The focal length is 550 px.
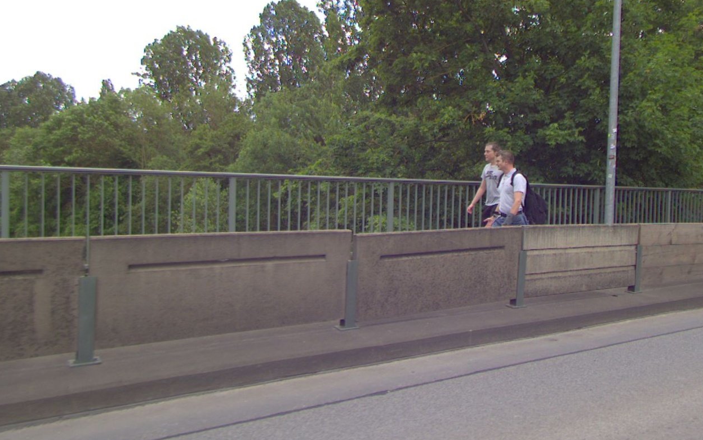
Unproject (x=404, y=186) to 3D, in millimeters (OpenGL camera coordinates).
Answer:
(1403, 868, -14895)

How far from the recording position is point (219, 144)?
41373mm

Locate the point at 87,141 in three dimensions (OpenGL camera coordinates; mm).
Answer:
(-31977, 9065, -66381)

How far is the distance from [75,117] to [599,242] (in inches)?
2628

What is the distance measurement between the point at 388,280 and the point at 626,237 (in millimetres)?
3657

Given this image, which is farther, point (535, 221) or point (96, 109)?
point (96, 109)

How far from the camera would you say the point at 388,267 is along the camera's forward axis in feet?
16.8

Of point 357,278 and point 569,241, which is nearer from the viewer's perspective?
point 357,278

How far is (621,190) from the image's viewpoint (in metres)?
11.9

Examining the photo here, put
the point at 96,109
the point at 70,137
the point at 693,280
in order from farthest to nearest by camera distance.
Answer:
the point at 70,137 → the point at 96,109 → the point at 693,280

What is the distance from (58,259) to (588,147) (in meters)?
10.5

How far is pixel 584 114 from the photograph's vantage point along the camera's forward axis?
11.7 m

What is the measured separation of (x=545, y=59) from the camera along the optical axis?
39.7ft

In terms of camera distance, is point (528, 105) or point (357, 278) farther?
point (528, 105)

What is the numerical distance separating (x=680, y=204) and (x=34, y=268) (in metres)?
13.1

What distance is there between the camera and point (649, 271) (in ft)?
24.1

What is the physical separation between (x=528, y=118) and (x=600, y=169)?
246 centimetres

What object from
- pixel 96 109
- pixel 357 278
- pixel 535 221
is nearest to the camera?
pixel 357 278

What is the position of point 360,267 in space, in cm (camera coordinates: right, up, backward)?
(8, -40, -493)

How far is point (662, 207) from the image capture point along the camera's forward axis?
12.1m

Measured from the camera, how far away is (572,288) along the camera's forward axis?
6.84m

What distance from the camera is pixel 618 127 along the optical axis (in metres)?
11.5

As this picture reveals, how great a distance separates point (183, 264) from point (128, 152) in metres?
64.9
